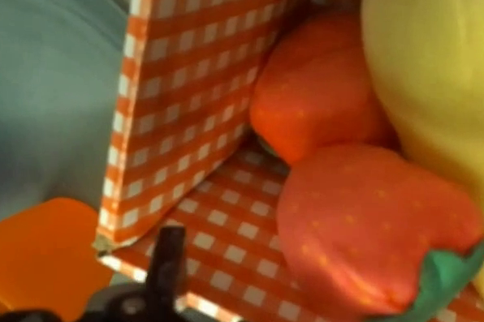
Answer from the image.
Question: Imagine sliding the strawberry seen at x=372, y=235 to where the yellow plush fruit seen at x=482, y=57 is: how far left/right, up/down and forward/back does it go, by the camera's axes? Give it in metres. Positive means left and down and forward. Return JSON.
Answer: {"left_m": -0.020, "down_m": -0.039, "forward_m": -0.014}

Question: Taking the yellow plush fruit seen at x=482, y=57 as the reference point, is the orange-red fruit seen at x=316, y=89 to the right or to the left in the picture? Return JSON.
Answer: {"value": "left"}

Question: Ignoring horizontal offset, is the orange-red fruit seen at x=316, y=89 down or up from the strawberry seen at x=372, y=235 in the frame? Return JSON.
Answer: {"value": "up"}

Question: Is the strawberry seen at x=372, y=235 over 0.13m wide? Return JSON.
Answer: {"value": false}

